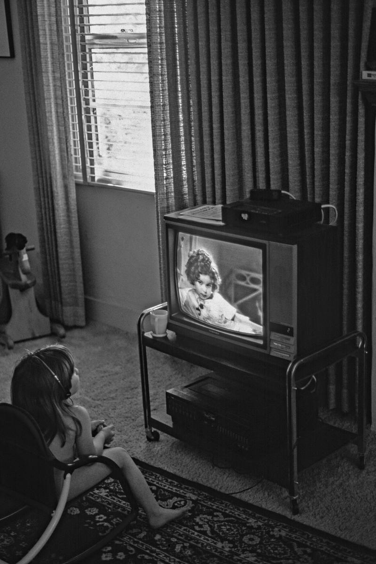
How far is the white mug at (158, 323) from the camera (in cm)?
293.4
